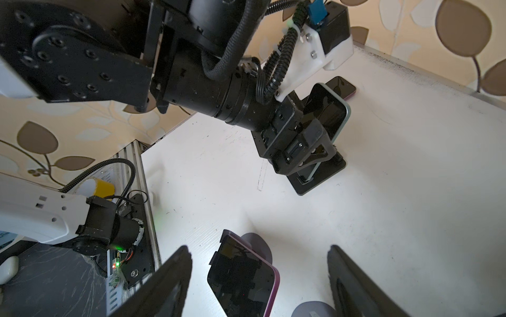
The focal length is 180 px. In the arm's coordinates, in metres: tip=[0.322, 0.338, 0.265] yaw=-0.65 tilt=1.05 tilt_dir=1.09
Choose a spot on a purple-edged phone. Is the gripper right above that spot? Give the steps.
Purple-edged phone: pixel (243, 278)
Where the gripper would land: (300, 268)
Gap right in the picture ≈ -0.063 m
Gap up in the picture ≈ -0.011 m
Picture right, in the arm's axes = (cos(yaw), sin(yaw)) = (cos(-0.65), sin(-0.65)) = (0.796, -0.605)
Picture up, in the arm's axes = (-sin(yaw), cos(yaw)) = (0.605, 0.796)
Move = gap right × picture right + gap up × picture up = -0.063 × (0.796, -0.605) + (-0.011) × (0.605, 0.796) = (-0.057, 0.029) m
New position = tip + move = (0.322, 0.338) + (-0.057, 0.029) = (0.265, 0.367) m
Length of the move = √((-0.057)² + 0.029²) = 0.064 m
Lined up (within 0.02 m)? 0.064 ≥ 0.02, so no
